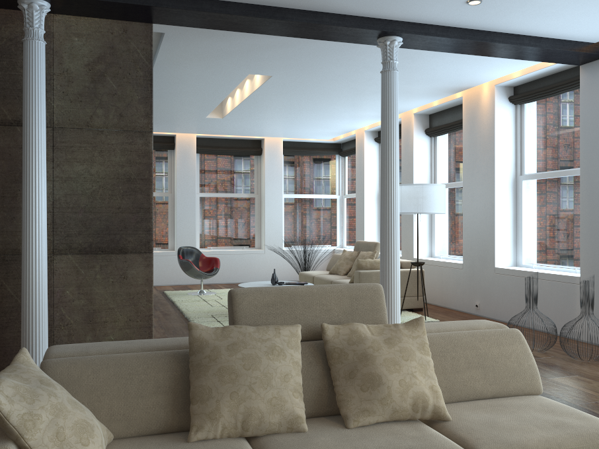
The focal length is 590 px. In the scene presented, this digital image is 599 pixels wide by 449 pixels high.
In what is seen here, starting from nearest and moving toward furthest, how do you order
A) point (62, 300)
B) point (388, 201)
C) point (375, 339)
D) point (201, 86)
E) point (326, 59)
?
point (375, 339)
point (62, 300)
point (388, 201)
point (326, 59)
point (201, 86)

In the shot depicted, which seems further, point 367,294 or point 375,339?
point 367,294

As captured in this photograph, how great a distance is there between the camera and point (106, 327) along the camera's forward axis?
4719 millimetres

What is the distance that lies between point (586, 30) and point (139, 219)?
4328 millimetres

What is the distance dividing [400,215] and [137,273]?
6.61m

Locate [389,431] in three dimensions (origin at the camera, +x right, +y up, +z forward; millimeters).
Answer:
(368, -851, 2420)

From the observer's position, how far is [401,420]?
99.9 inches

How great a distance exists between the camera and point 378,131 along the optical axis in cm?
1128

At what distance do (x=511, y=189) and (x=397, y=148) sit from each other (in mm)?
3038

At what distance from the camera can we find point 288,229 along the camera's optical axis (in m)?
12.7

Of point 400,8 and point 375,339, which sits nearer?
point 375,339

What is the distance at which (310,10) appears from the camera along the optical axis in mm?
4825

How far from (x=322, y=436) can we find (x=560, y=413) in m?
1.12

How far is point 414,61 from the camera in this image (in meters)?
6.39

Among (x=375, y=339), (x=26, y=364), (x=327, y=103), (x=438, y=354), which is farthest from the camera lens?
(x=327, y=103)

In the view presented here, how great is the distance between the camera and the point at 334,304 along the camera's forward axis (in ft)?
9.29

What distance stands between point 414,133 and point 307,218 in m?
3.98

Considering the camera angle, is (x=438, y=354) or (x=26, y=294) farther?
(x=26, y=294)

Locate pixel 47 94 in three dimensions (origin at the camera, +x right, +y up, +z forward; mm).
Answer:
(-1987, 1024, 4573)

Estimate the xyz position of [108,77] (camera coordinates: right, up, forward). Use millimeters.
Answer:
(-1548, 1194, 4720)

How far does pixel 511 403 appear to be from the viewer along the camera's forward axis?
2.81m

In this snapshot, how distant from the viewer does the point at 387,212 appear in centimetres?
521

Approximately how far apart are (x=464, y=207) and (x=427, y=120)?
203 cm
